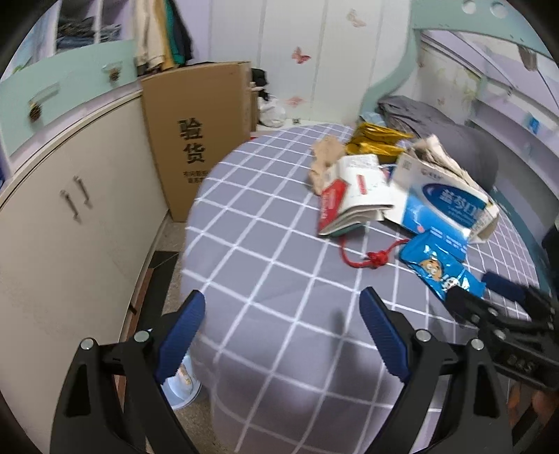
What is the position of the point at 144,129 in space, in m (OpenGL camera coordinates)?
(-0.616, 0.470, -0.739)

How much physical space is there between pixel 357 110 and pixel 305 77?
457 millimetres

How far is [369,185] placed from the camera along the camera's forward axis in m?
0.170

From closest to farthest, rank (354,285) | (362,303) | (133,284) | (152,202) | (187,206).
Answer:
(362,303)
(354,285)
(133,284)
(152,202)
(187,206)

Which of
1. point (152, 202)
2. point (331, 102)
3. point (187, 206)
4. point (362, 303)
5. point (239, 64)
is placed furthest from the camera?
point (331, 102)

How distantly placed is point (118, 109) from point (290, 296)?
88.1 centimetres

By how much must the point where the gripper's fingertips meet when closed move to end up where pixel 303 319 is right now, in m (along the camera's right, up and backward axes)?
(0.015, -0.021, -0.001)

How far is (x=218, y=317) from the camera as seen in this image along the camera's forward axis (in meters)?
0.128

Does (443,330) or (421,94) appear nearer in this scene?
(443,330)

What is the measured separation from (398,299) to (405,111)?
1.384m

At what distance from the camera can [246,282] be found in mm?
149

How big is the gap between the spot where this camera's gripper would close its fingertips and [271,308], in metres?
0.017

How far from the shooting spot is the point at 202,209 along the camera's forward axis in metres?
0.200

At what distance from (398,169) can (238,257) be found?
0.612ft

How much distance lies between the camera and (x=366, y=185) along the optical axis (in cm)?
17.0

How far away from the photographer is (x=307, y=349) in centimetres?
11.8

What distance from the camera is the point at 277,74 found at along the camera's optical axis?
1162 millimetres

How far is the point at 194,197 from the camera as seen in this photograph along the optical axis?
1.037 meters

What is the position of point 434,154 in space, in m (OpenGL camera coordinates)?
(0.214, 0.111, -0.228)

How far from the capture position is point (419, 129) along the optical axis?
88.3cm

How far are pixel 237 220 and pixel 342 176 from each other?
0.108 metres

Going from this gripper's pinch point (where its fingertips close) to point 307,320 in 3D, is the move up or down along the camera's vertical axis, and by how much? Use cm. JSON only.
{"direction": "down", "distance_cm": 2.1}

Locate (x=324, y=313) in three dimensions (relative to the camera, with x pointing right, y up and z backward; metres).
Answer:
(0.029, -0.053, -0.136)

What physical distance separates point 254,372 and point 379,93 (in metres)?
1.714

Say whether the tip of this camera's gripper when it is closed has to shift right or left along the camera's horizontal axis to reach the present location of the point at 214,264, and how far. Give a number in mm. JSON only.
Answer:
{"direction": "left", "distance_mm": 50}

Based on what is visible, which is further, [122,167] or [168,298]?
[168,298]

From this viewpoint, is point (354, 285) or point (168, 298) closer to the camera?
point (354, 285)
